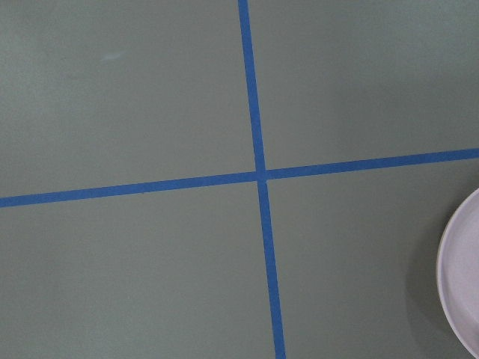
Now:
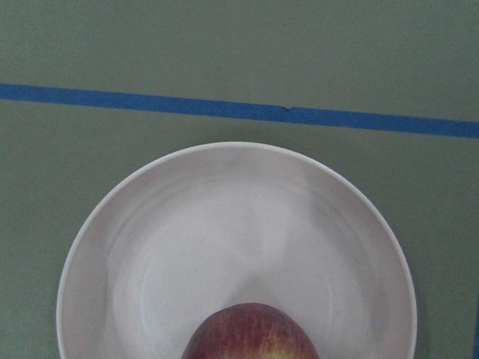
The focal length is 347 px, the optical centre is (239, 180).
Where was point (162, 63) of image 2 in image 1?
[441, 132]
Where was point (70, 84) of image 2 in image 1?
[388, 154]
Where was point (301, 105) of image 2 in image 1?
out of view
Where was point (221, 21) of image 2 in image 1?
[472, 101]
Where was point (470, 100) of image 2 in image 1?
out of view
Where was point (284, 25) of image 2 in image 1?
out of view
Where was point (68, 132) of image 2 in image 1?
[392, 184]
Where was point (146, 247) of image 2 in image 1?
[462, 246]
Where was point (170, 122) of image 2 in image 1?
[454, 166]
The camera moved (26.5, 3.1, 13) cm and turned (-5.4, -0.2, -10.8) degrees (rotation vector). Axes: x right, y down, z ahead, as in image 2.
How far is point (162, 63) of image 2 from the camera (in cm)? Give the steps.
Match in image 1: (441, 132)
Lens distortion: small
With the camera's turn undone = (441, 132) rotated by (5.4, 0.2, 10.8) degrees = (454, 138)
Shift in x = 454 - 162 = 292 px
Pixels from centre = 454 - 239 = 215 px
Depth = (focal length * move right - pixels from centre * move ahead) / shift = (347 * 26.5 - 215 * 13) / 292 = (9195.5 - 2795) / 292 = 6400.5 / 292 = 21.9 cm
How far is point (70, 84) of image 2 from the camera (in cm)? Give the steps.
Match in image 1: (388, 154)
Lens distortion: small
With the camera's turn undone = (388, 154) rotated by (5.4, 0.2, 10.8) degrees = (396, 150)
Shift in x = 396 - 70 = 326 px
Pixels from centre = 396 - 239 = 157 px
Depth = (focal length * move right - pixels from centre * move ahead) / shift = (347 * 26.5 - 157 * 13) / 326 = (9195.5 - 2041) / 326 = 7154.5 / 326 = 21.9 cm
